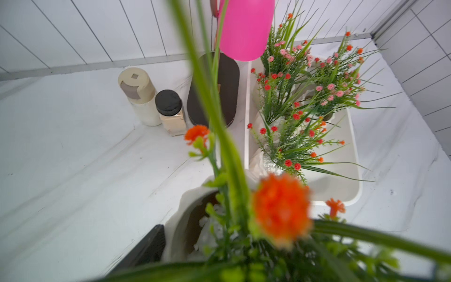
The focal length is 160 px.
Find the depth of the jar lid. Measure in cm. 27.3 centimeters
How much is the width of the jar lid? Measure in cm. 4.2 centimeters
